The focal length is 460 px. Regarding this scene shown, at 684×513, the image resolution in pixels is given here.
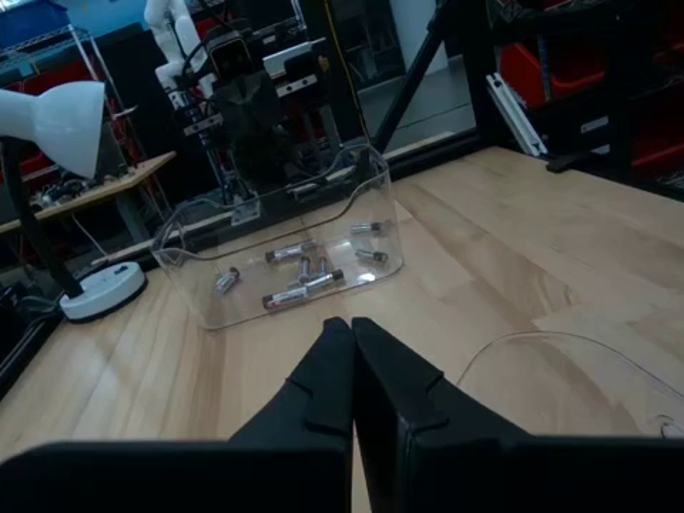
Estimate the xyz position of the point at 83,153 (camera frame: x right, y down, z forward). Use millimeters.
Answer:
(-328, -131, 556)

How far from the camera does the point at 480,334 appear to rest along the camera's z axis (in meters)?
0.363

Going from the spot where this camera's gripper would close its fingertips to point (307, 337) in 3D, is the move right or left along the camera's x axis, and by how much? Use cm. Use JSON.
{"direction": "left", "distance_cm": 3.3}

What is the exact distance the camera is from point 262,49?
54.4 cm

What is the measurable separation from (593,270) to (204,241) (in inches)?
13.94

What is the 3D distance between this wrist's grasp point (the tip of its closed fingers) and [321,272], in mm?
362

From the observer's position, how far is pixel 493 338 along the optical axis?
0.354 metres

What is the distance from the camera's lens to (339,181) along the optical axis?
486mm

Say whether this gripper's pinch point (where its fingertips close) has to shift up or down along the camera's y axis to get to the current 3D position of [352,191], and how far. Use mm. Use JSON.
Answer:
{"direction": "up", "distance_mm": 86}

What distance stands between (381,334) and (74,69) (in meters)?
4.069

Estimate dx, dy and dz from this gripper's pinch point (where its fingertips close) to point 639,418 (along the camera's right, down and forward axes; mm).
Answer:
(160, 68, 153)

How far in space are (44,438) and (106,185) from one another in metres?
2.446

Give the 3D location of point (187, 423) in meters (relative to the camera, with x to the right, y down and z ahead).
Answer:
(-0.126, 0.136, 0.362)

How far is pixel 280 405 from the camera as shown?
6.5 centimetres

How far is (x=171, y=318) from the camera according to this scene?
546 millimetres

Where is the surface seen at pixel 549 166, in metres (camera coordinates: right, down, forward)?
(0.259, -0.114, 0.606)

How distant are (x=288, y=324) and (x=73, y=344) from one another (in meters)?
0.315

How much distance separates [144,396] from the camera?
0.412m

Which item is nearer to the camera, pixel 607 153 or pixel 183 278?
pixel 183 278

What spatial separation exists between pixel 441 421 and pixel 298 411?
0.75 inches

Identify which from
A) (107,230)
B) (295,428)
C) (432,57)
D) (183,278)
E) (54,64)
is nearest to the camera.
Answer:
(295,428)

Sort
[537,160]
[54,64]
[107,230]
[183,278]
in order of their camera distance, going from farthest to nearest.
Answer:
[54,64]
[107,230]
[537,160]
[183,278]

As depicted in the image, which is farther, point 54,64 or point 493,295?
point 54,64

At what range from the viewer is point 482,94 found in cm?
73.6

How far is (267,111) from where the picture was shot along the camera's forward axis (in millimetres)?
519

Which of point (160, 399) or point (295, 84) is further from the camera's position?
point (295, 84)

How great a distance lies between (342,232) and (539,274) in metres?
0.179
